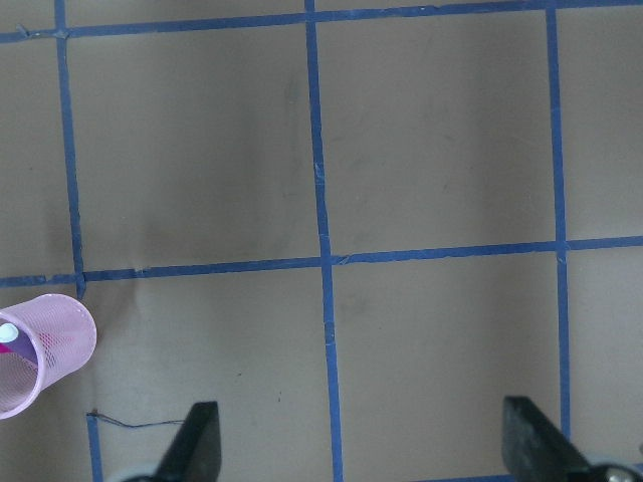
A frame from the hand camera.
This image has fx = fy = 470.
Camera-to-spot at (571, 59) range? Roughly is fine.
Approx. 460 mm
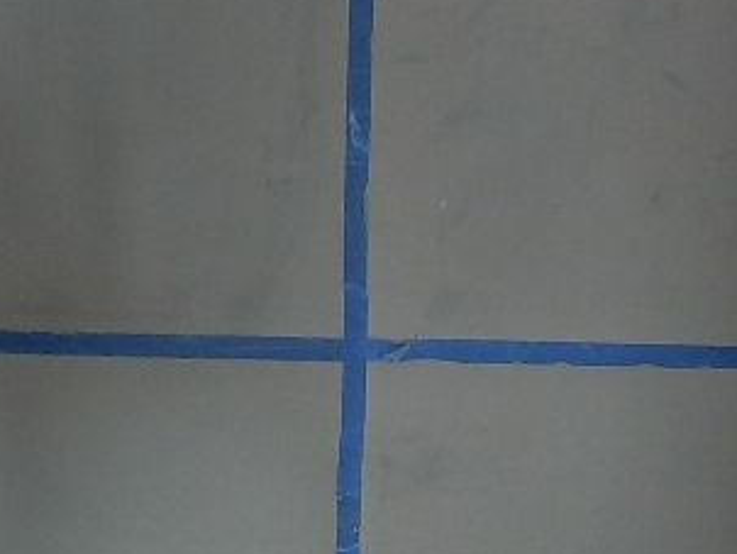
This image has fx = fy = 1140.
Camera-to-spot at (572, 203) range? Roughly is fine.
Approx. 475 mm
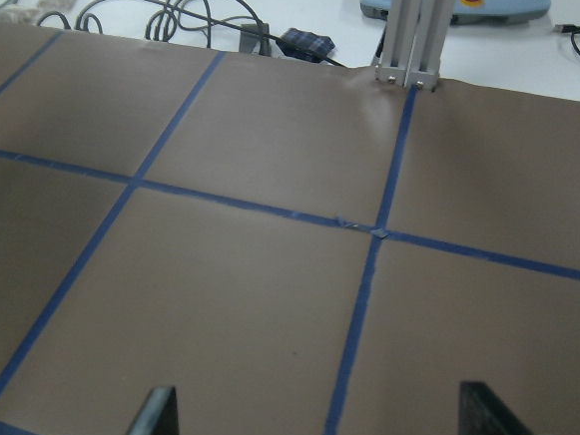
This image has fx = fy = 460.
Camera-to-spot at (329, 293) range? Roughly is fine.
Approx. 388 mm
